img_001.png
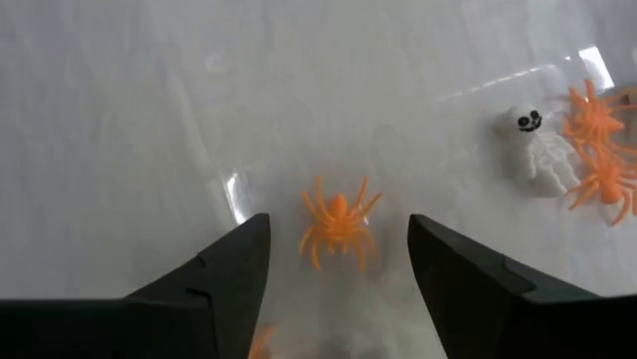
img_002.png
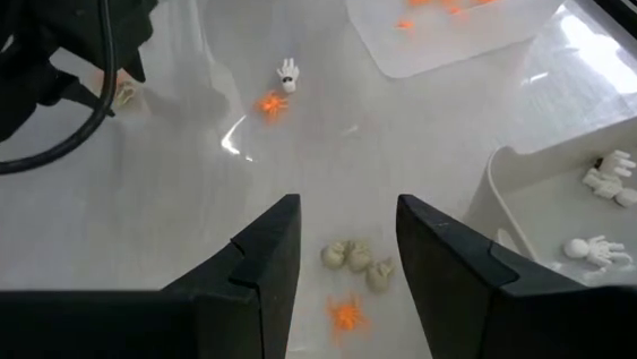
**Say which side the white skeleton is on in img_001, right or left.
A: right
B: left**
A: right

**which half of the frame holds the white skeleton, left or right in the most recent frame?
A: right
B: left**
A: right

